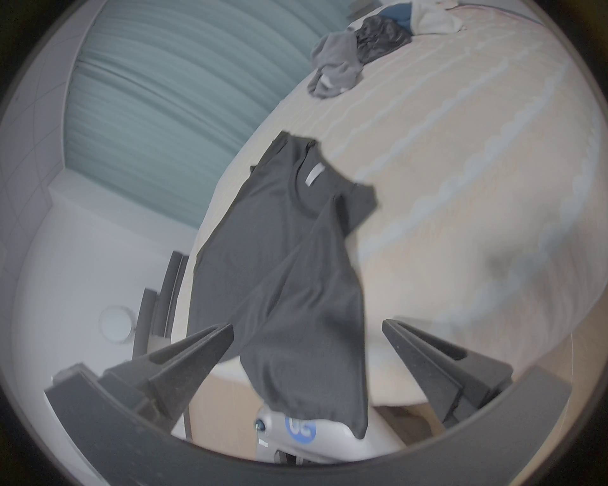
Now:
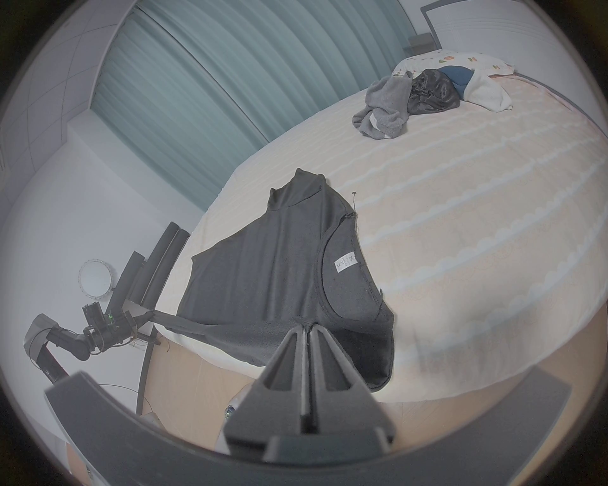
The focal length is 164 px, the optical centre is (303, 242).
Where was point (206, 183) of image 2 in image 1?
[196, 204]
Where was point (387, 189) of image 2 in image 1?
[353, 133]
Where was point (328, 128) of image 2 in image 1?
[290, 109]
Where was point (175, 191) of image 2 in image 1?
[169, 221]
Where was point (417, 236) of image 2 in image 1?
[401, 164]
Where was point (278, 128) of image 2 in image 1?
[247, 129]
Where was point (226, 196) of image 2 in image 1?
[212, 209]
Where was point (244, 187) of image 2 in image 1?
[225, 194]
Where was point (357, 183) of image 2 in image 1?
[322, 141]
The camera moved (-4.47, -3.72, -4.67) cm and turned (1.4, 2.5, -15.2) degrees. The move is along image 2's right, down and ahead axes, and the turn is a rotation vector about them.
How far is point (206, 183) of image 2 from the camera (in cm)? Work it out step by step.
Match in image 1: (196, 204)
Lens distortion: too large to triangulate
Estimated depth ≈ 199.8 cm
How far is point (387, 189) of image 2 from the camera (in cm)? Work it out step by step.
Match in image 1: (353, 133)
Lens distortion: too large to triangulate
Estimated depth ≈ 25.8 cm
